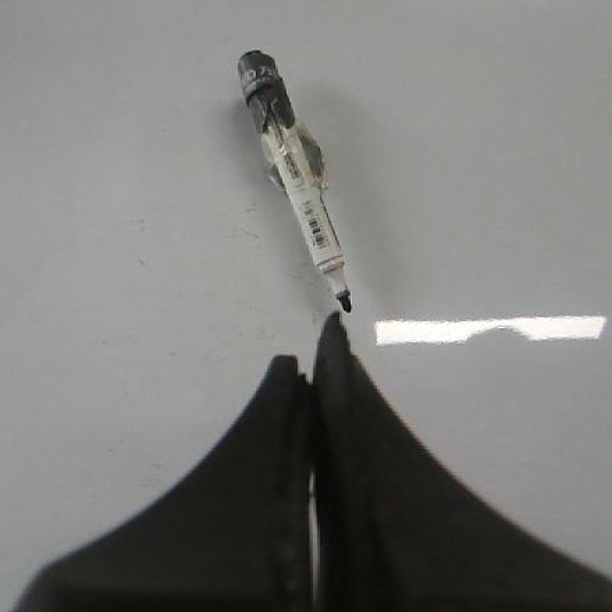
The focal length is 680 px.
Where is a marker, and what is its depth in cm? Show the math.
Position in the image: (298, 196)
Opposite edges: (259, 51), (340, 309)
Apparent span = √((340 − 259)² + (309 − 51)²) = 270 px
Physical span ≈ 13.4 cm
Depth = focal length × physical span / apparent span = 680 × 13.4 / 270 = 33.7 cm
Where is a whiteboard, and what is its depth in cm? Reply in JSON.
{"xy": [38, 155], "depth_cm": 35.9}
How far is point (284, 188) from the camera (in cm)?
35.0
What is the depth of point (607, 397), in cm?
33.1
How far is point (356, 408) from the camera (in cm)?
9.8
